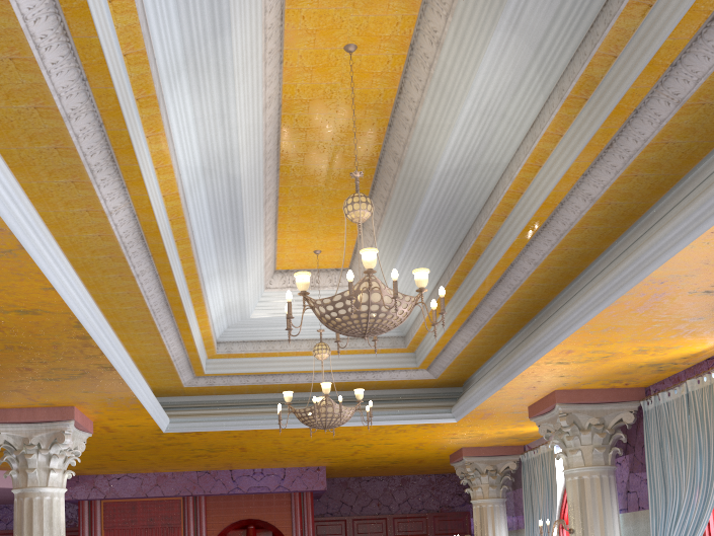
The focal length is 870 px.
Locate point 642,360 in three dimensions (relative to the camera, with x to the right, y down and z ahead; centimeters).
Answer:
(283, 92, 878)

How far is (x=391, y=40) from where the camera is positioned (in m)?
6.49

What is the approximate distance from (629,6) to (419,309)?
18.9 ft

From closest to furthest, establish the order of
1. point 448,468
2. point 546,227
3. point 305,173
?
point 546,227
point 305,173
point 448,468

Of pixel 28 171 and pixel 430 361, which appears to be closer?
pixel 28 171

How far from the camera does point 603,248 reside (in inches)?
288

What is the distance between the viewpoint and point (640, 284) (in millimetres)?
6403

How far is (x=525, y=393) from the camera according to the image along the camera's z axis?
10.1m

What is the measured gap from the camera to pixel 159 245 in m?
6.90

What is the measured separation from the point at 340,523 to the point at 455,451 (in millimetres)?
4282

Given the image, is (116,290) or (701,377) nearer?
(116,290)

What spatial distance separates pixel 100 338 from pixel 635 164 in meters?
4.18

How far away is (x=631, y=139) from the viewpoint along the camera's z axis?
565cm

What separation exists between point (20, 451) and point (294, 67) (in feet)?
17.8

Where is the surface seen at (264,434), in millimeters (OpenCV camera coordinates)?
(-1292, 2310, 12009)

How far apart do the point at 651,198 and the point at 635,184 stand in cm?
30

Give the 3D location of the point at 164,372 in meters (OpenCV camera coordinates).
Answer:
(-2.35, 1.25, 10.50)

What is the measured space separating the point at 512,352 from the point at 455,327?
0.68 meters

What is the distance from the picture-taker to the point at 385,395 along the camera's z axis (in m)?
12.3

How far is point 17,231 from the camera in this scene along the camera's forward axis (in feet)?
15.9

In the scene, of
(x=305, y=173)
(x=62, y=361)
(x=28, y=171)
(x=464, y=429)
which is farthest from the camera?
(x=464, y=429)

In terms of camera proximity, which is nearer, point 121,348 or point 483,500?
point 121,348

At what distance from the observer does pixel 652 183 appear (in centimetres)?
619
